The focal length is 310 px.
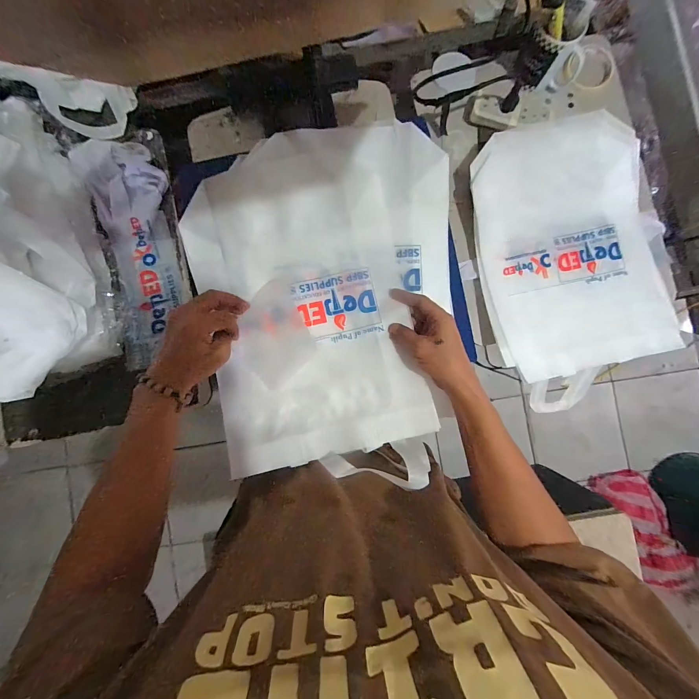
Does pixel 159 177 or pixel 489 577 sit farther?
pixel 159 177

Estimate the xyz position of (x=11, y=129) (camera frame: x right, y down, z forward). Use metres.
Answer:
(-0.520, -0.338, 0.478)

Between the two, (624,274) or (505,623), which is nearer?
(505,623)

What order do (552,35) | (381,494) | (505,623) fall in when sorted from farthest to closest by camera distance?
1. (552,35)
2. (381,494)
3. (505,623)

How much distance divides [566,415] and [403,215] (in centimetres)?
122.7

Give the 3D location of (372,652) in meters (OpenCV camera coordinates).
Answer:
(0.014, 0.188, 0.193)

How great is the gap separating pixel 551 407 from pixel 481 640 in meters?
0.543

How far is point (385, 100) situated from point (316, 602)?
2.526 ft

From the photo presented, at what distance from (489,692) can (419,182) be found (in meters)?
0.493

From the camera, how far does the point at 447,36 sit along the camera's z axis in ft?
1.962

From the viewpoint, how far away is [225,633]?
0.215m

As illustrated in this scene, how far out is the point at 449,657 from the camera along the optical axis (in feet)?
0.609

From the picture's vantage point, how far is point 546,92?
59.4cm

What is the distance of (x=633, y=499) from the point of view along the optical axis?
46.10 inches

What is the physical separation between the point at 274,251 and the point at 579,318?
0.538 meters

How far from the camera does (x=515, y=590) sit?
0.812 feet

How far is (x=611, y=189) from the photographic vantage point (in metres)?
0.553

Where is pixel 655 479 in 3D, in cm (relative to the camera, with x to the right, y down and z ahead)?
(120.1, 50.9, 122.2)

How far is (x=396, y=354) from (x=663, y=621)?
13.92 inches

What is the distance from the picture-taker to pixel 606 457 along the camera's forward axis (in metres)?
1.260

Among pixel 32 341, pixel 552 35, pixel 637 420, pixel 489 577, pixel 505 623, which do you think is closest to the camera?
pixel 505 623

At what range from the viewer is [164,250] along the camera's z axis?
1.924 feet

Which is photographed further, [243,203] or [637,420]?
[637,420]
